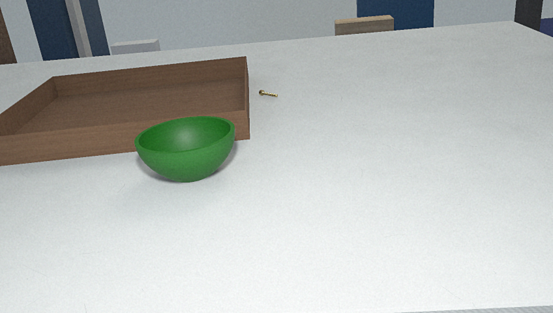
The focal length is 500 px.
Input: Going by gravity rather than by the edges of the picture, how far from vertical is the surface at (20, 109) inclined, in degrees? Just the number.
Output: 0
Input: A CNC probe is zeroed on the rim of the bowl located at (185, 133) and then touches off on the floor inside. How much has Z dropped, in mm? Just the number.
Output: 36
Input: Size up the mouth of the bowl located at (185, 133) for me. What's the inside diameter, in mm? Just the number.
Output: 81
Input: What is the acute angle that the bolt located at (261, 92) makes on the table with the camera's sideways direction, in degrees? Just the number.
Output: 45
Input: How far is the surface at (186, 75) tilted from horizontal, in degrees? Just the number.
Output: 90
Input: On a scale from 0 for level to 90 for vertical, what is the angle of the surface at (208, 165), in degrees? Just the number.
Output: 58
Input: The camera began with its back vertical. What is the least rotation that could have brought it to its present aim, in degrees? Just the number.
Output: 24
